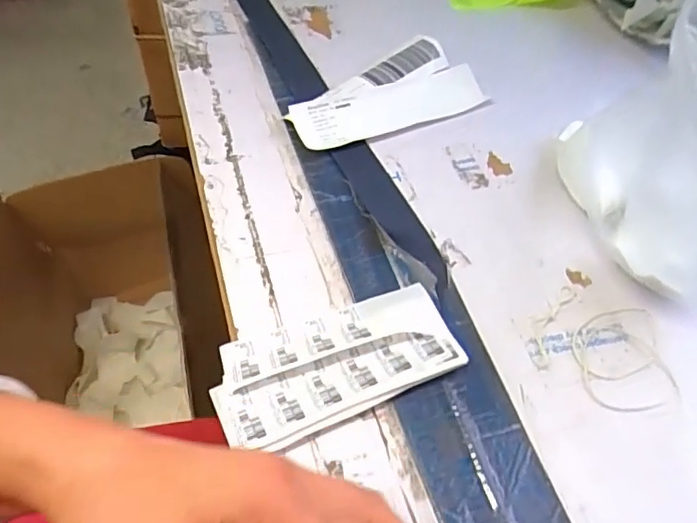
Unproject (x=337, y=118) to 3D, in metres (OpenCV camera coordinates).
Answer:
(-0.011, -0.137, 0.518)

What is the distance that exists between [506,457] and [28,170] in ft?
5.79

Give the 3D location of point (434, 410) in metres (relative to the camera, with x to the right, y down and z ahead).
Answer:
(0.056, 0.097, 0.352)

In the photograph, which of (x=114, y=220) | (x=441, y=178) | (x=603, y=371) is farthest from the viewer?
(x=114, y=220)

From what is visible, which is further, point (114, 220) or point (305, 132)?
point (114, 220)

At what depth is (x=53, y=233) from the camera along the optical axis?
3.361 ft

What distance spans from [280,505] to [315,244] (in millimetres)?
252

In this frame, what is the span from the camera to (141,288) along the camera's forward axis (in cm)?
119.9

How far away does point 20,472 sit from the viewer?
0.685 ft

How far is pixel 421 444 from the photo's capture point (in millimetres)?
339

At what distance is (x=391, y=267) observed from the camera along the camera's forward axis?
1.377 feet

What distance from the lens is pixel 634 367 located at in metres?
0.38

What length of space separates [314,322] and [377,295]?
0.05 metres

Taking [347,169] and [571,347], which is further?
[347,169]

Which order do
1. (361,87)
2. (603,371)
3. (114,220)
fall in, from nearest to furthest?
(603,371) → (361,87) → (114,220)

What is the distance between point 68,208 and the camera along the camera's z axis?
98.1 cm

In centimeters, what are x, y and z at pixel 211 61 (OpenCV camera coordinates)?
(-15.0, -21.8, 58.6)

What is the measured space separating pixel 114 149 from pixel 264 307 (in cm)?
149.9

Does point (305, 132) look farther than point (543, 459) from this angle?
Yes

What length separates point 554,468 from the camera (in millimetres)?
336

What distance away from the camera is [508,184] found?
19.12 inches

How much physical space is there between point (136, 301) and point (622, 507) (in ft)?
3.68

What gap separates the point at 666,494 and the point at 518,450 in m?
0.09
